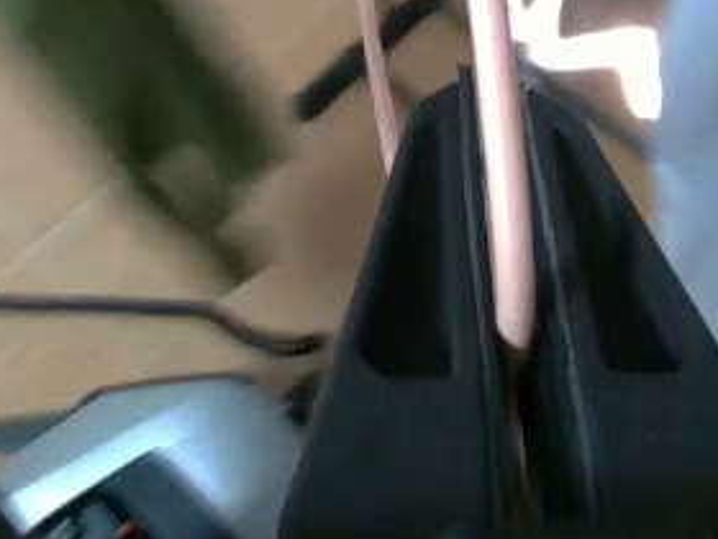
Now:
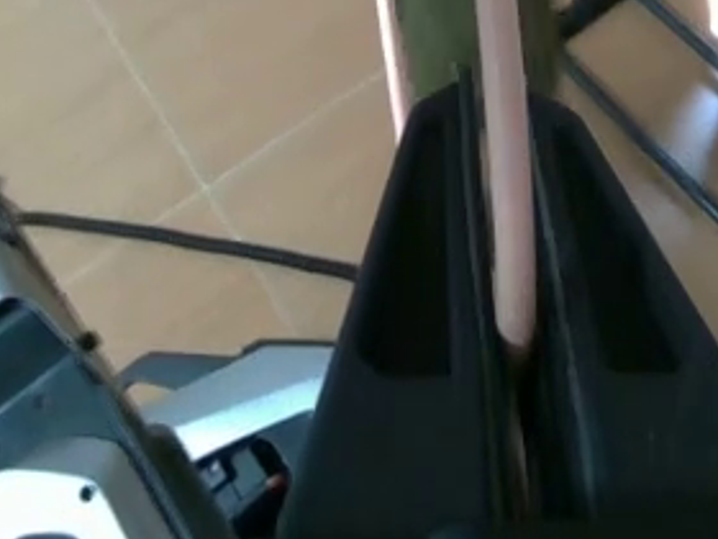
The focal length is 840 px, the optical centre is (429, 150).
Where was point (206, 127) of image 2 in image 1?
[26, 185]
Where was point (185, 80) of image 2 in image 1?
out of view
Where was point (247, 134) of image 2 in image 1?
[71, 187]
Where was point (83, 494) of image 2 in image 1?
out of view
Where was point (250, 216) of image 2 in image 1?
[82, 270]
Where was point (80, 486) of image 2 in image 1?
out of view
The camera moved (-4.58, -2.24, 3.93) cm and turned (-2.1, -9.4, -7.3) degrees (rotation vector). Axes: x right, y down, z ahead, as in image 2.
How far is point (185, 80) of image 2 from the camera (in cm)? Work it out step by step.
Same point in image 1: out of view, so can't triangulate
Depth: about 129.4 cm
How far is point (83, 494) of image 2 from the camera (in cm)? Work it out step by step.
Same point in image 1: out of view, so can't triangulate
Depth: about 35.7 cm
